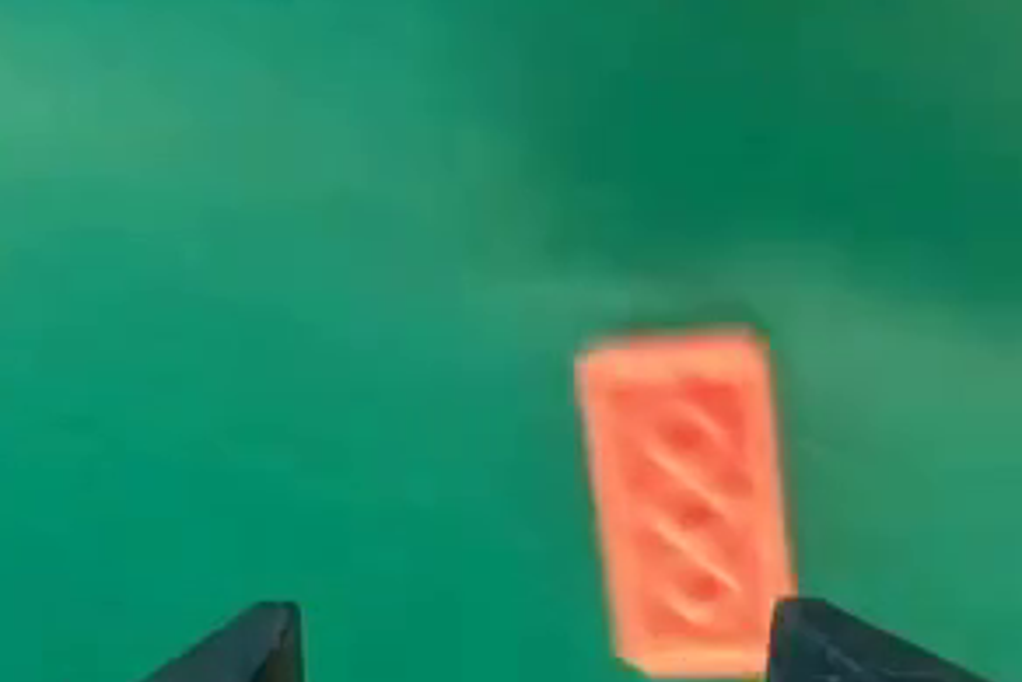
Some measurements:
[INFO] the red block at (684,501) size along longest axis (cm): 7.4
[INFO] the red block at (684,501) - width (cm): 3.9
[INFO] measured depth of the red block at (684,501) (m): 0.236
